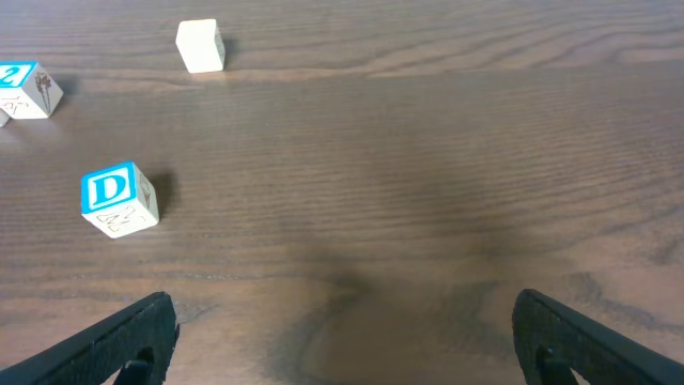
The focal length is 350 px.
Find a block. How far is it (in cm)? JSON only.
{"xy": [120, 209], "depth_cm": 19.4}
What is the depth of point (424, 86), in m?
0.285
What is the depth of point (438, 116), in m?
0.267
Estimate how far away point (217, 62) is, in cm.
29.1
